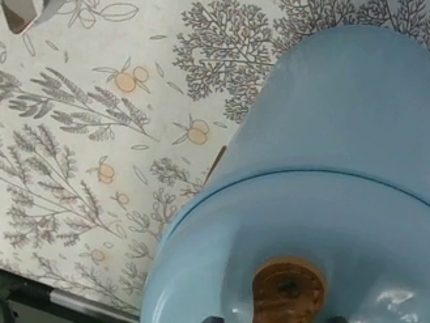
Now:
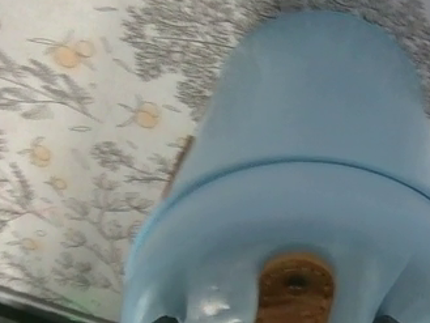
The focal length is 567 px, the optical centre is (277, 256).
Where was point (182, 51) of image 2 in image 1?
[227, 71]
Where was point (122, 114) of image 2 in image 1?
[176, 132]
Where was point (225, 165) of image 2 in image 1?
[237, 166]
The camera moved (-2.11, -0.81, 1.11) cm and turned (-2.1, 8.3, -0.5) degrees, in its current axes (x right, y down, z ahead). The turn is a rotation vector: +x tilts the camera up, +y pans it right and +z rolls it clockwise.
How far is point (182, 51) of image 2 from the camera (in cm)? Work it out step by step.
Same point in image 1: (227, 71)
Lens distortion: small
With the camera's turn undone = (227, 71) rotated by (2.1, -8.3, 0.5) degrees = (143, 42)
Parallax in x = 143 − 182 = -39 px
Pixels from centre = 143 − 277 = -134 px
Depth = (focal length × move right − pixels from centre × move ahead) / parallax = (567 × (-2.11) − (-134) × 1.11) / (-39) = (-1196.37 − (-148.74)) / (-39) = -1047.63 / (-39) = 26.9 cm
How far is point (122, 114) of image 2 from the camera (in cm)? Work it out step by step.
Same point in image 1: (176, 132)
Lens distortion: small
With the camera's turn undone = (176, 132) rotated by (2.1, -8.3, 0.5) degrees = (88, 104)
Parallax in x = 88 − 122 = -34 px
Pixels from centre = 88 − 277 = -189 px
Depth = (focal length × move right − pixels from centre × move ahead) / parallax = (567 × (-2.11) − (-189) × 1.11) / (-34) = (-1196.37 − (-209.79)) / (-34) = -986.58 / (-34) = 29.0 cm
